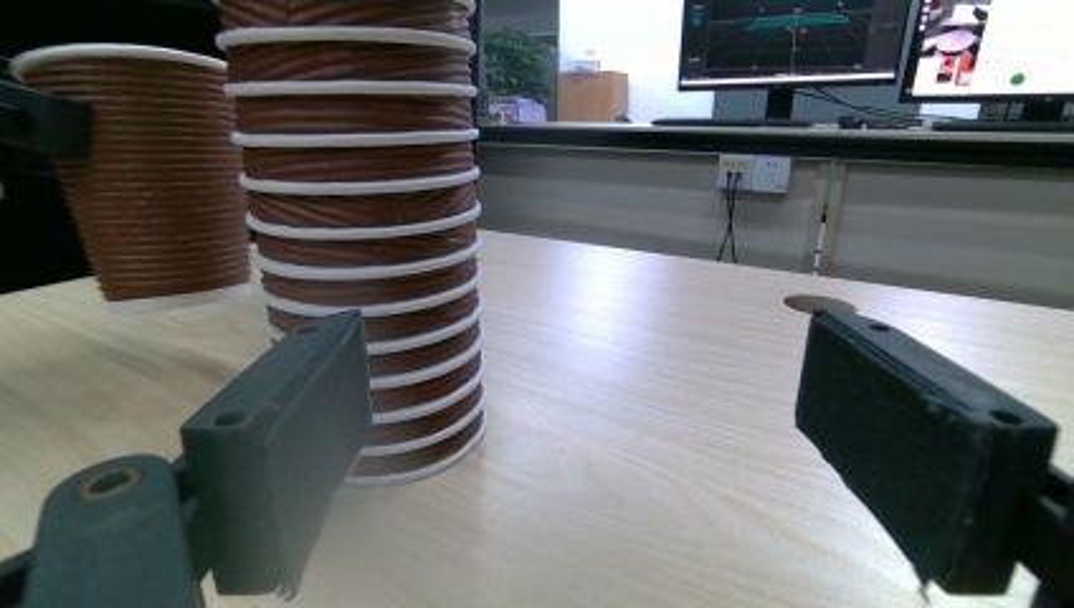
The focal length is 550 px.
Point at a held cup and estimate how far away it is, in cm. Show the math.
Location: (153, 178)
Opposite edges: (116, 45), (150, 299)
Size in the image = √((150 - 116)² + (299 - 45)²) = 256 px
Actual size ≈ 10.4 cm
Distance = focal length × actual size / size in the image = 550 × 10.4 / 256 = 22.3 cm
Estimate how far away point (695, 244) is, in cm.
151.9
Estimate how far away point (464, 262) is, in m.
0.211
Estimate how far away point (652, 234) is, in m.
1.577
